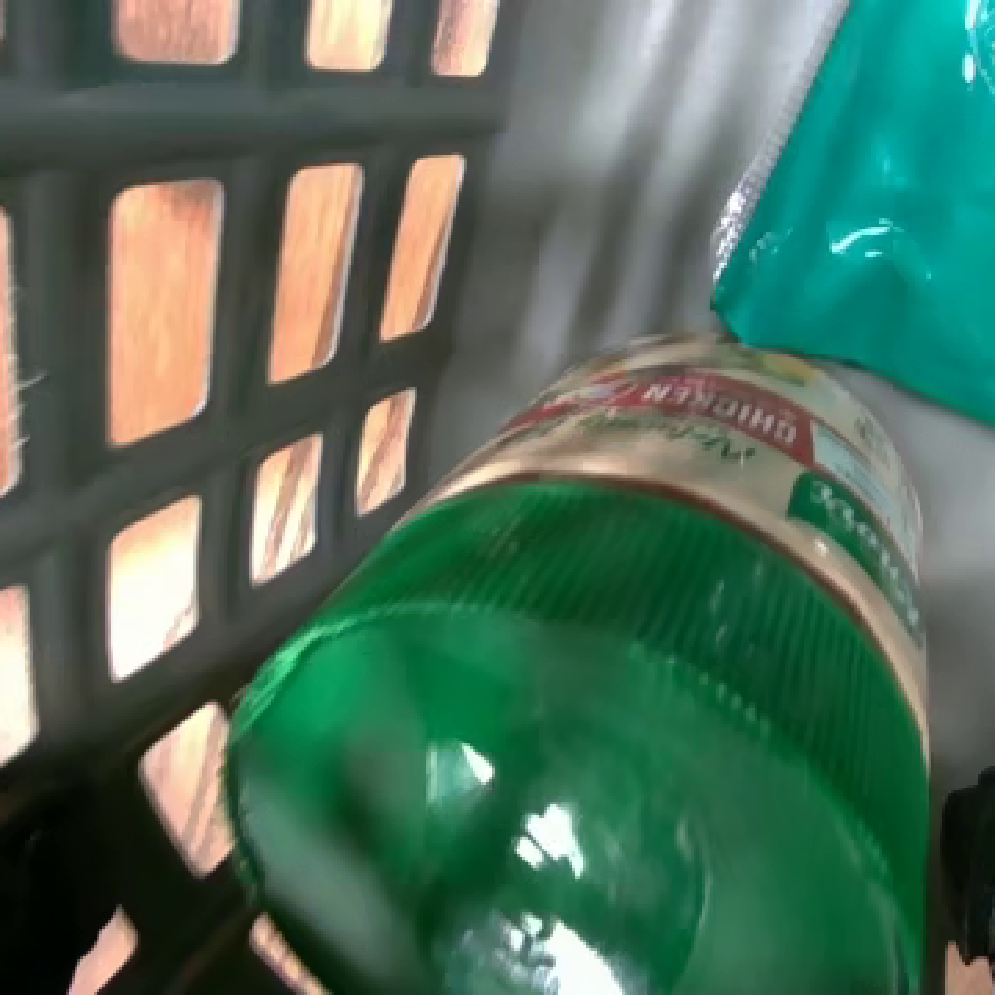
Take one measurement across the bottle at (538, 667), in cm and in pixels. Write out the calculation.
Real size ≈ 6.3 cm
Edge pixels: (266, 667), (921, 667)
Apparent size = 921 - 266 = 655 px
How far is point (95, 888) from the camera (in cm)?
9.4
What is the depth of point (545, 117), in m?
0.133
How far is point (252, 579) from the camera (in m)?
0.119
